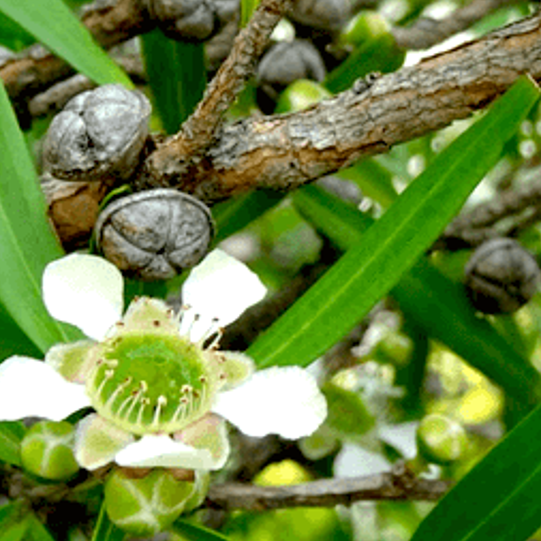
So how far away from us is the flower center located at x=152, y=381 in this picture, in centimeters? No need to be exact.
I'd say 14 centimeters.
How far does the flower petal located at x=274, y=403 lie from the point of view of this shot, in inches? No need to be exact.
5 inches from the camera.
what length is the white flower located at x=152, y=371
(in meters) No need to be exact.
close to 0.02 meters
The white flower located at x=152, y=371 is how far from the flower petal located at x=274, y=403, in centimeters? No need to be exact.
approx 1 centimeter
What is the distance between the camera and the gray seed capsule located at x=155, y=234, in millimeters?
Approximately 136 millimeters.
